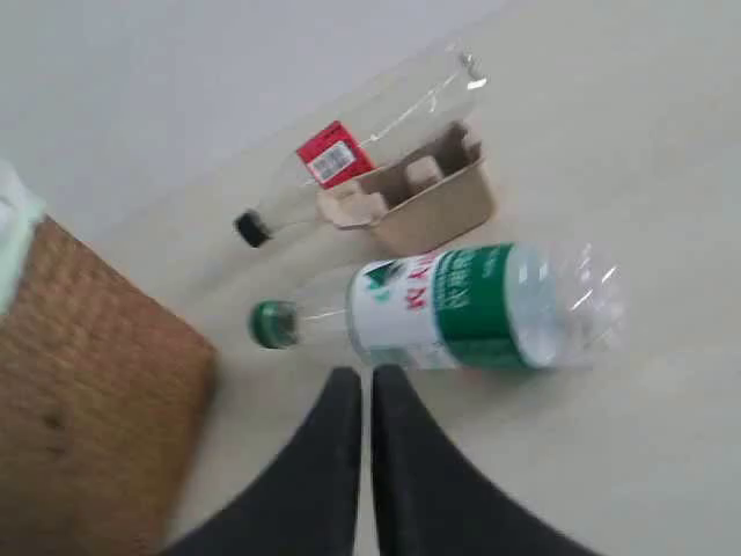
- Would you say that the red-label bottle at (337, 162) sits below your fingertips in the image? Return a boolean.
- False
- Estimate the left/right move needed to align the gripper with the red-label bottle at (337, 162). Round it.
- Left by 2 cm
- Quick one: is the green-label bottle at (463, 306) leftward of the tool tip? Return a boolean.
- False
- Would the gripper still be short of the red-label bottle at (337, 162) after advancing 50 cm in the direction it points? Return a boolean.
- False
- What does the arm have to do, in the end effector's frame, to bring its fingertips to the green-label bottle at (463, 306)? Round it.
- Right by 5 cm, down by 5 cm, forward by 15 cm
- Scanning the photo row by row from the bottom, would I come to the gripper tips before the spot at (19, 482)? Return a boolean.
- False
